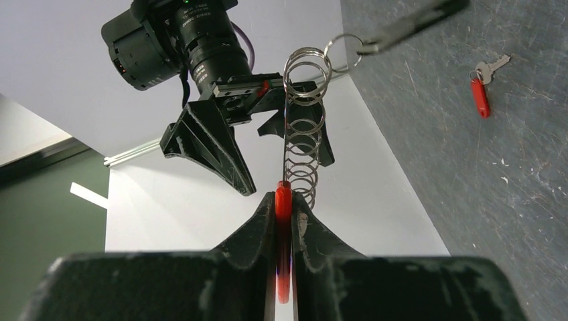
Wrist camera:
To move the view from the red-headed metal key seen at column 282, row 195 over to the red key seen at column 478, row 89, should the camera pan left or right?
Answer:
right
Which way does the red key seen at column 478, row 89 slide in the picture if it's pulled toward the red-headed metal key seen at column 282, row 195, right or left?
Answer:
left
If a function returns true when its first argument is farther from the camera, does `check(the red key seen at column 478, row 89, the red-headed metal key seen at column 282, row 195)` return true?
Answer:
yes
